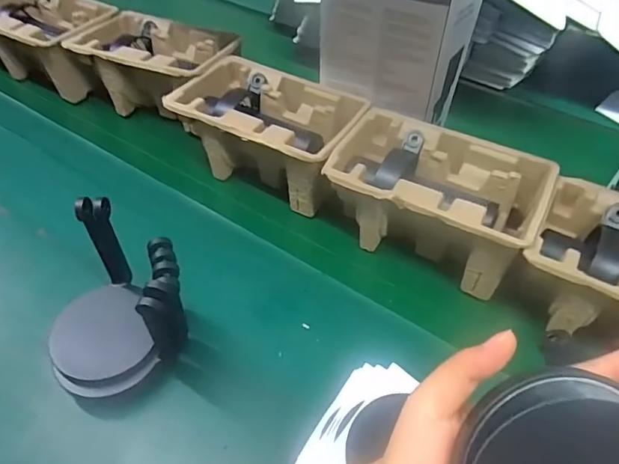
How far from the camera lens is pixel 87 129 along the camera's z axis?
74.0 centimetres

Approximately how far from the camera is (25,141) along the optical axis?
0.691 meters

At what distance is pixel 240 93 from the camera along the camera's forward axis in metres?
0.634

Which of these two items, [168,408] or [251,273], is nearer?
[168,408]

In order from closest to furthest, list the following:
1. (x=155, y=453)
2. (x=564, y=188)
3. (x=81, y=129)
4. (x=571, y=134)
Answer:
(x=155, y=453) < (x=564, y=188) < (x=81, y=129) < (x=571, y=134)

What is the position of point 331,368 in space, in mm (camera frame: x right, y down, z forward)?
(22, 136, 466)

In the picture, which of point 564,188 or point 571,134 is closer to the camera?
point 564,188

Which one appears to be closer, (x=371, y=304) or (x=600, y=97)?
(x=371, y=304)

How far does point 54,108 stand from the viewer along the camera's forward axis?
76.2cm

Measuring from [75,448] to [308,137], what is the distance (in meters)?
0.400

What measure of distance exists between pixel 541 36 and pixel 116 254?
716 mm

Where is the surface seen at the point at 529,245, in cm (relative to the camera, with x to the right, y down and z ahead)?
(20.2, 1.2, 43.2)

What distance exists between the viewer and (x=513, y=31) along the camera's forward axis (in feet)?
2.471

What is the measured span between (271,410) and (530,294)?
297 millimetres

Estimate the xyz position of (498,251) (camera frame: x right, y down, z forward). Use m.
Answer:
(0.183, 0.019, 0.456)

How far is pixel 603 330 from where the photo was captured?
47.7 cm

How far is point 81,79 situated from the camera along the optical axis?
0.733 m

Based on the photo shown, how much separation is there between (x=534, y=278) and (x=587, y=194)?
103 mm

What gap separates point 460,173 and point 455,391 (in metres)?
0.379

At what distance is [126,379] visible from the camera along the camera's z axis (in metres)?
0.418

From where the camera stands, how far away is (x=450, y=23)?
0.519m

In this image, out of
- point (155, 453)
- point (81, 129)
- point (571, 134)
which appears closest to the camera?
point (155, 453)

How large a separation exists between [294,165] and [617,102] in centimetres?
57.6
